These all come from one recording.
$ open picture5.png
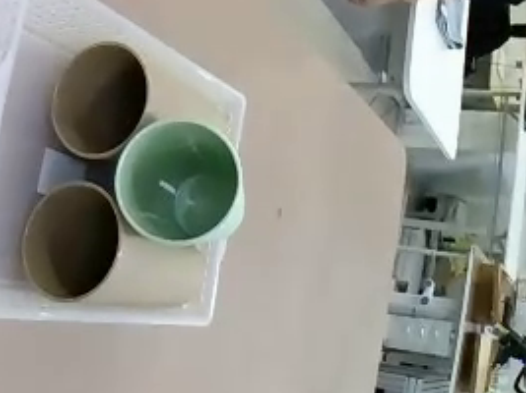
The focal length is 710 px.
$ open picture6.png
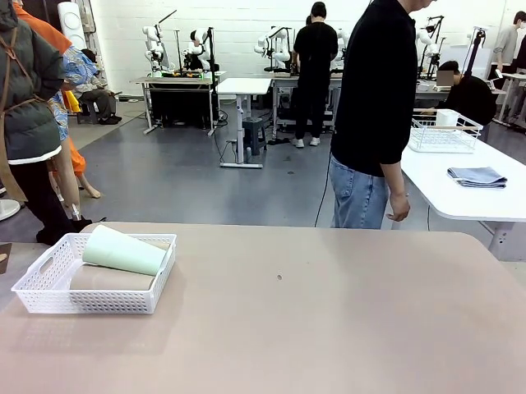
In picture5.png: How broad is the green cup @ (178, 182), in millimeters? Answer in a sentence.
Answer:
The green cup @ (178, 182) is approximately 87 millimeters in width.
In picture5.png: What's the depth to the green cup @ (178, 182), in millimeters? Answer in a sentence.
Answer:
Looking through the camera, the green cup @ (178, 182) is about 521 millimeters away.
